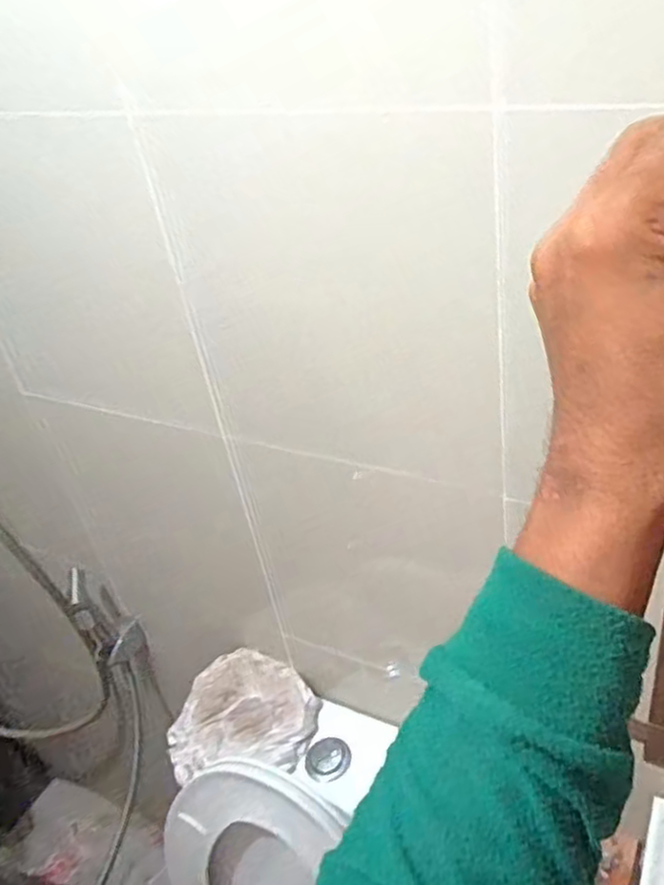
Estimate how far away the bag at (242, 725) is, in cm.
87.5
